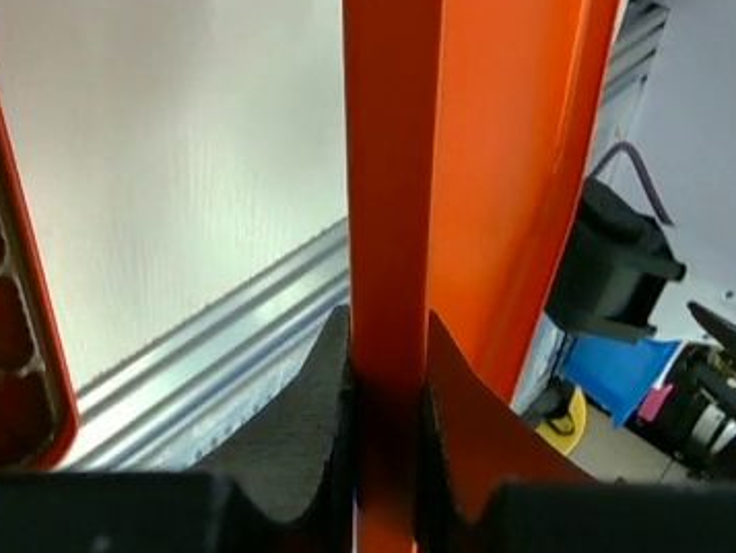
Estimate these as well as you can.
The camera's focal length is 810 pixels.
Comparing the surface at (431, 378) with the surface at (124, 128), the nearer to the camera is the surface at (431, 378).
Along the optical axis, the surface at (603, 250) is offset behind the surface at (310, 29) by 0.128 m.
The distance from the camera to the surface at (339, 452) is 0.079 m.
From the viewpoint of this photo, the surface at (122, 388) is 0.395 m away.
The surface at (203, 11) sits 0.304 m from the camera.
The distance of the surface at (203, 11) from the surface at (122, 388) is about 0.187 m.
The distance of the surface at (431, 378) from the surface at (310, 29) is about 0.285 m.
